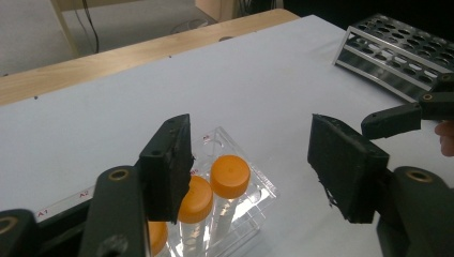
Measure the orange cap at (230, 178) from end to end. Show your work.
Physical size ~ 2.2 cm
Opposite edges: (230, 155), (230, 198)
Size in pixels = 198 - 155 = 43 px
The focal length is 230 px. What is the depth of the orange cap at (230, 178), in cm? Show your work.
Depth = focal length * physical size / size in pixels = 230 * 2.2 / 43 = 11.8 cm
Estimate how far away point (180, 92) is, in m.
0.341
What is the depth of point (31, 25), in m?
1.739
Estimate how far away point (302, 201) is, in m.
0.244
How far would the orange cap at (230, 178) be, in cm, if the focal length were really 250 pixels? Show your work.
Depth = focal length * physical size / size in pixels = 250 * 2.2 / 43 = 12.8 cm
